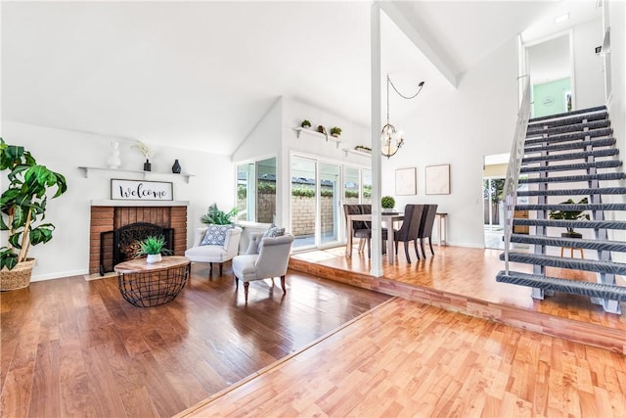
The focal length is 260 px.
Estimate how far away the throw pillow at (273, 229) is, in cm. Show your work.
Endpoints: (264, 232), (285, 232)
Real size: about 28.7 cm
Apparent size = 285 - 264 = 21 px
Depth = focal length * real size / apparent size = 260 * 28.7 / 21 = 355.3 cm
